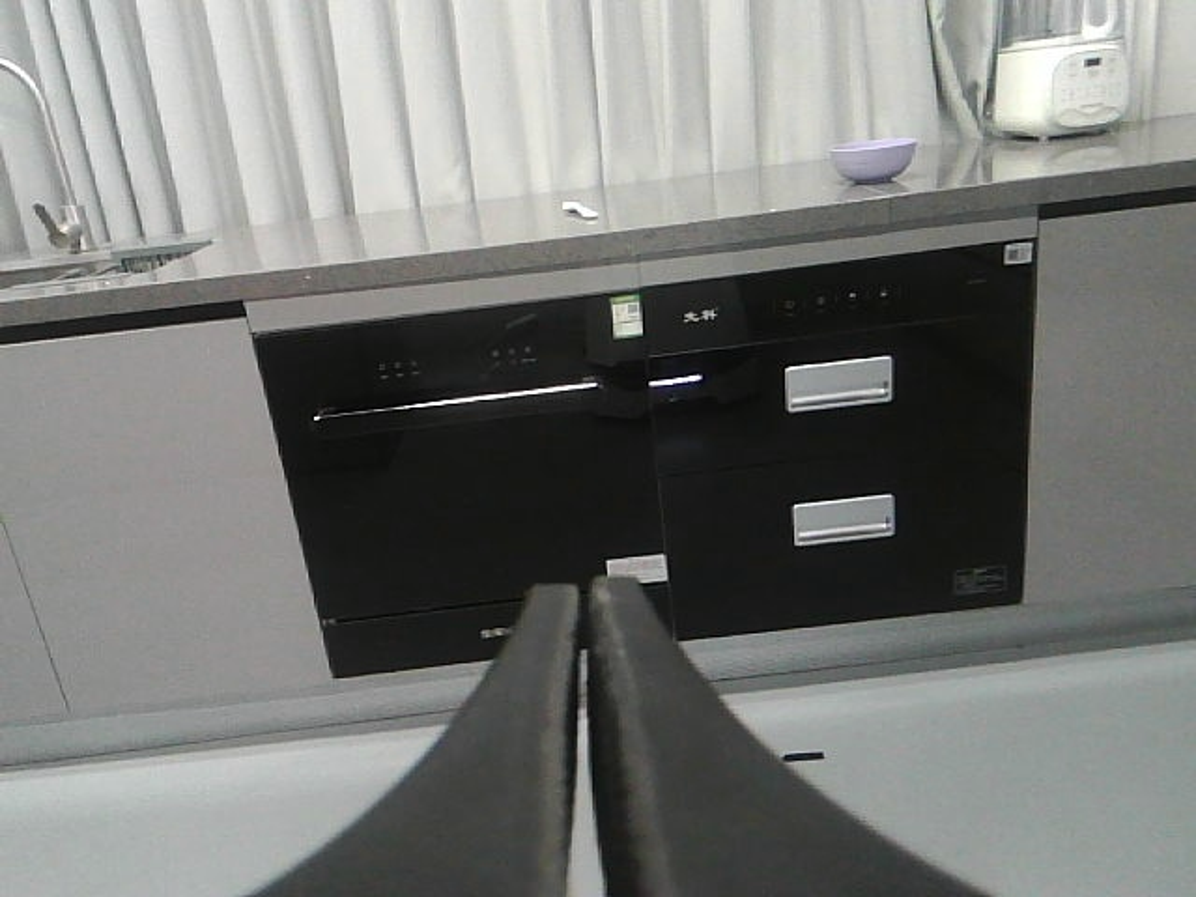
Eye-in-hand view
Sanity check: how long is the black built-in oven near x=782, y=447 really, in m?

1.16 meters

How far into the scene is the black built-in oven near x=782, y=447, counting from the camera, in m?

1.48 meters

How far is the bowl from where the picture was taken, in m?

1.43 meters

